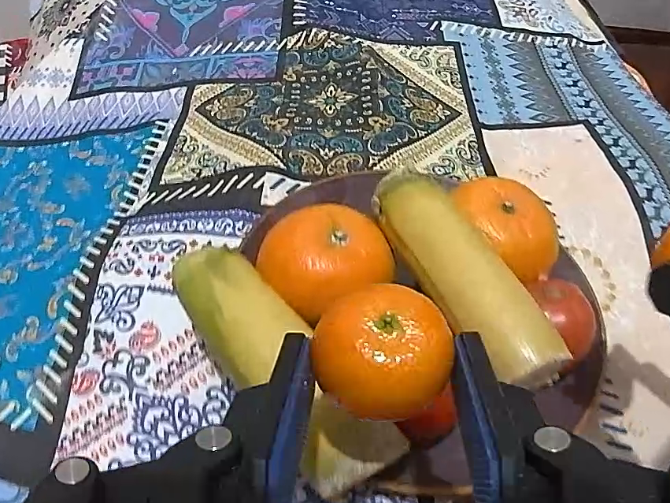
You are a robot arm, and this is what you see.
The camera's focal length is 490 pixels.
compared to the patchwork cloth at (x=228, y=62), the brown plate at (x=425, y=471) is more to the right in this shot.
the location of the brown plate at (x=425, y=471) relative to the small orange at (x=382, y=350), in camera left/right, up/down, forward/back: 0.017 m right, 0.071 m down and 0.071 m forward
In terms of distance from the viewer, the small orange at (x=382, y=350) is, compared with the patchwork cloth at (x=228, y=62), closer.
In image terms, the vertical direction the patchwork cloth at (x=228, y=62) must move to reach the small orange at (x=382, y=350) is down.
